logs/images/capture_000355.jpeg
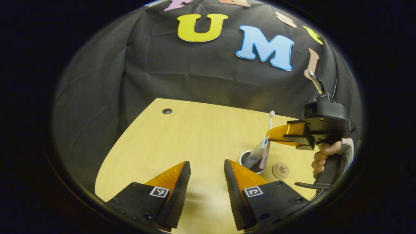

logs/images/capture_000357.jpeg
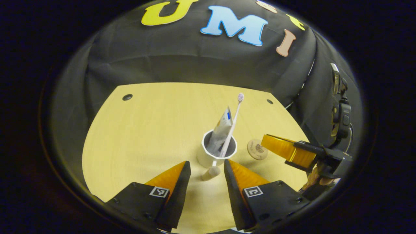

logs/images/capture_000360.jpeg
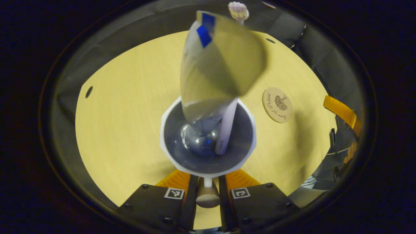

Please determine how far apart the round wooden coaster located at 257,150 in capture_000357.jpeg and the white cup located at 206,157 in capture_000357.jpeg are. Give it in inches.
I'd say 9.3 inches.
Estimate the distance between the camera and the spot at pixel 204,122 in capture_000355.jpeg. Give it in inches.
19.9 inches from the camera.
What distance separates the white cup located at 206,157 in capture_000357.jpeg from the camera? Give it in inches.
Maybe 8.2 inches.
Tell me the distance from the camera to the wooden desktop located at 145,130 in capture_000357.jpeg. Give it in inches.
Estimated at 11.9 inches.
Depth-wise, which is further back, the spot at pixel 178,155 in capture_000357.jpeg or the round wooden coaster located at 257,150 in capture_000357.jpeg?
It's the round wooden coaster located at 257,150 in capture_000357.jpeg.
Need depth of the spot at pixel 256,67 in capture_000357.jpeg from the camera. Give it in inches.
The depth is 23.6 inches.
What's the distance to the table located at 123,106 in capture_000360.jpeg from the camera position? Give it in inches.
It's 7.5 inches away.
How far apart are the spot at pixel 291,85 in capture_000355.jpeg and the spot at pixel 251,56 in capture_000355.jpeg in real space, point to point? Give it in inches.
They're about 15.4 inches apart.
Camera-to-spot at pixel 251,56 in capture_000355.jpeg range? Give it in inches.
Roughly 19.8 inches from the viewpoint.
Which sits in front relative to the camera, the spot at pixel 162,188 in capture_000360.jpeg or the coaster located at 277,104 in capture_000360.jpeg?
Looks like the spot at pixel 162,188 in capture_000360.jpeg.
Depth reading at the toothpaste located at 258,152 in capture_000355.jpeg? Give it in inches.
Roughly 7.8 inches.
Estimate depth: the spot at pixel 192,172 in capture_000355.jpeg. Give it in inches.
Close to 10.9 inches.
